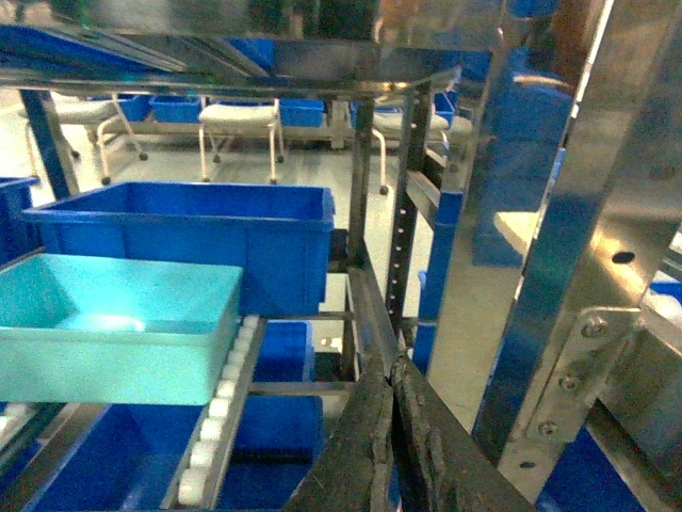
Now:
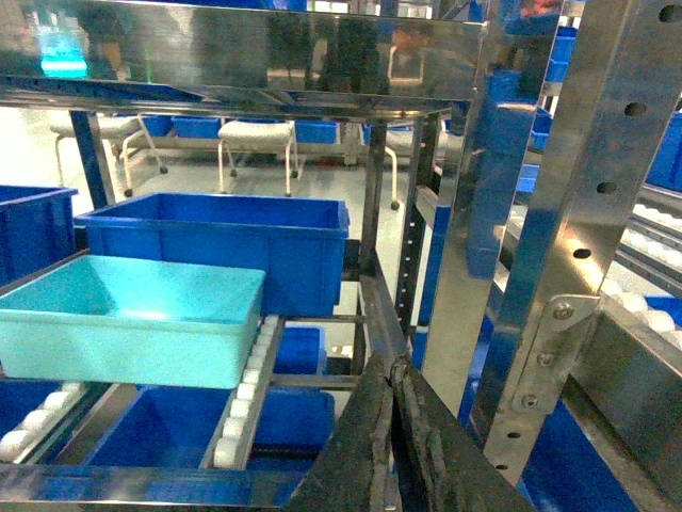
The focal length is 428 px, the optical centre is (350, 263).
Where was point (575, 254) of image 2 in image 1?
[615, 258]
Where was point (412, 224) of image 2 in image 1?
[403, 211]
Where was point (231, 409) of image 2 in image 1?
[202, 430]
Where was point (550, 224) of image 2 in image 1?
[583, 221]
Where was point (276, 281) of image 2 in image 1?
[255, 277]
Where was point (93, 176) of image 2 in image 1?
[53, 165]
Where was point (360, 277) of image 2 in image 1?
[348, 269]
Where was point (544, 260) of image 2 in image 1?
[574, 265]
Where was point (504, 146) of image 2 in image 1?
[537, 118]
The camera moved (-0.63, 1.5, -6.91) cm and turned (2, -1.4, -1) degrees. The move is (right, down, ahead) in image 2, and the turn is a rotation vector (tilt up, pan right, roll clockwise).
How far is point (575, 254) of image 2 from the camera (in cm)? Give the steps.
In image 1: (615, 258)
Lens distortion: small
Corrected for the turn = (615, 258) rotated by (-2, 1.4, 1) degrees = (630, 278)
Parallax in x = 630 - 575 = 55 px
Pixels from centre = 630 - 350 = 280 px
Depth = (focal length * move right - pixels from centre * move ahead) / parallax = (428 * (-0.63) - 280 * (-6.91)) / 55 = (-269.64 - (-1934.8)) / 55 = 1665.16 / 55 = 30.3 cm
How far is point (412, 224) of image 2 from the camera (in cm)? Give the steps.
In image 1: (403, 211)
Lens distortion: small
Corrected for the turn = (403, 211) rotated by (-2, 1.4, 1) degrees = (414, 227)
Parallax in y = 227 - 224 = 3 px, too small to triangulate
Depth: about 101.7 cm
